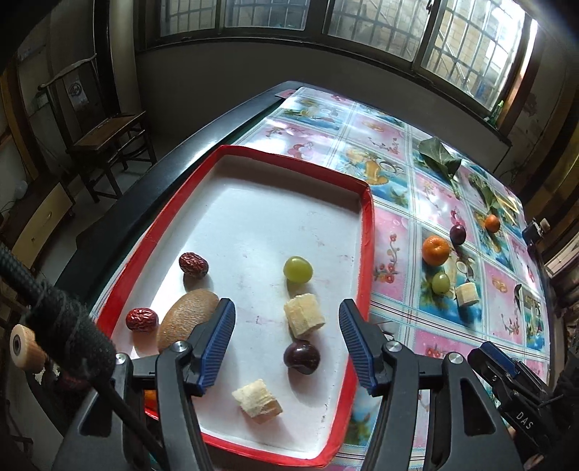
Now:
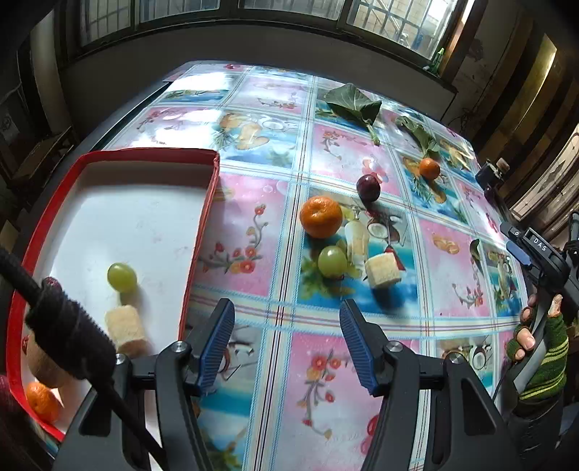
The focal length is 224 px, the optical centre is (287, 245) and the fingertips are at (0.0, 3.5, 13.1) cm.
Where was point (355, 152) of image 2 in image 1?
[445, 203]
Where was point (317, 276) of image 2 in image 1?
[429, 292]
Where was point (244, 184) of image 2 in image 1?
[379, 214]
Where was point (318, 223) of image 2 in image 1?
[437, 255]
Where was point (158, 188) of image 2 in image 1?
[309, 199]
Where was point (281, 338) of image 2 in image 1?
[410, 332]
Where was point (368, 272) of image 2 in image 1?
[458, 295]
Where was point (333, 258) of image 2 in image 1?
[443, 280]
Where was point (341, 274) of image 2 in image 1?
[443, 293]
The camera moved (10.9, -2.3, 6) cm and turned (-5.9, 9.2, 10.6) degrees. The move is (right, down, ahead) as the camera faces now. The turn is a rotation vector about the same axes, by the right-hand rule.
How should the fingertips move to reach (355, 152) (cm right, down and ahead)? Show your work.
In image 1: (445, 203)
Lens distortion: too large to triangulate
Depth: about 28.5 cm
Right of the camera: about 9.5 cm
Down from the camera: about -13.0 cm
Offset = (right, down, depth) - fingertips = (9.5, -13.0, 28.5) - (0.0, 3.5, 13.1) = (9.5, -16.5, 15.4) cm
Would closing now pinch that exact spot? no
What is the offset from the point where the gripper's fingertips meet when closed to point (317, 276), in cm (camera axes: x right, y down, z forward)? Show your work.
In image 1: (429, 292)
Lens distortion: too large to triangulate
Depth: about 18.5 cm
Right of the camera = (x - centre x) * depth / focal length = (317 - 287) * 18.5 / 224 = 2.5 cm
Down from the camera = (y - centre y) * depth / focal length = (276 - 245) * 18.5 / 224 = 2.6 cm
Offset = (right, down, depth) - fingertips = (2.5, 2.6, 18.5) - (0.0, 3.5, 13.1) = (2.5, -0.9, 5.4) cm
Would closing now pinch that exact spot? no
